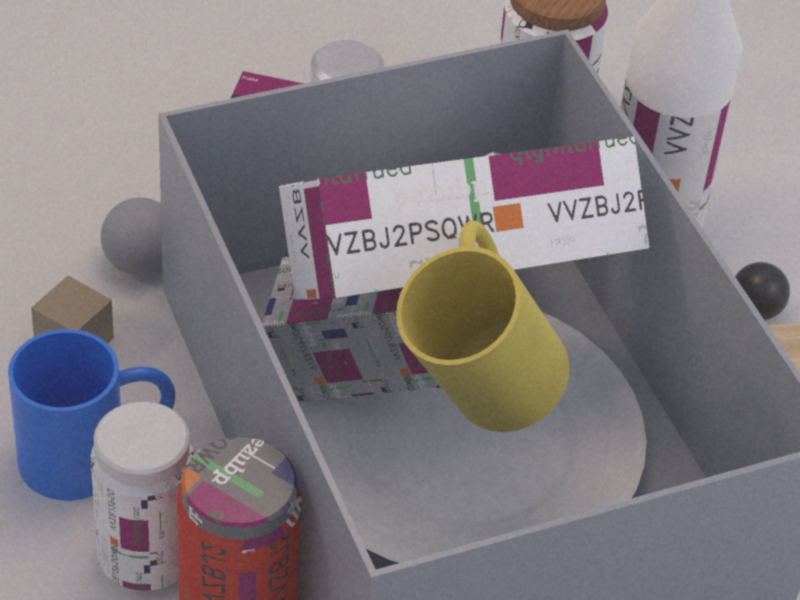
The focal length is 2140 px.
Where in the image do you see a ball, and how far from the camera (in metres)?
(134, 236), 1.510 metres

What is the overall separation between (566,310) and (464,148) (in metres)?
0.139

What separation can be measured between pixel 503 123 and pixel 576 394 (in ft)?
0.685

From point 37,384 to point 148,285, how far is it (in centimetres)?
16.1

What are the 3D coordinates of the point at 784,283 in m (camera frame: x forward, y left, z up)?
(1.535, -0.276, 0.012)

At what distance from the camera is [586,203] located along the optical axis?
1.376 m

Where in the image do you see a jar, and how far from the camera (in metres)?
(139, 493), 1.284 metres

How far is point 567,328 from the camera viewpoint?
1.516 m

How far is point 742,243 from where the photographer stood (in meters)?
1.613

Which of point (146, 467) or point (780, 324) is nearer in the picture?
point (146, 467)

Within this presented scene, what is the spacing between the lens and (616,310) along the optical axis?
152.9 centimetres

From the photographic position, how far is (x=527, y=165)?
1359 mm

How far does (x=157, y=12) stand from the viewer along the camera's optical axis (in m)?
1.760

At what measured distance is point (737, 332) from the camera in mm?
1352

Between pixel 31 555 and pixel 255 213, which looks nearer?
pixel 31 555

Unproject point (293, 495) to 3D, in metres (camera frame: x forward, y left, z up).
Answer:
(1.250, 0.062, -0.114)

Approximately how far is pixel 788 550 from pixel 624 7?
2.067 feet

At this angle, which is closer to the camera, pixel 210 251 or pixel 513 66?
pixel 210 251

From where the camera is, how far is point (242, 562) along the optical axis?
1251mm
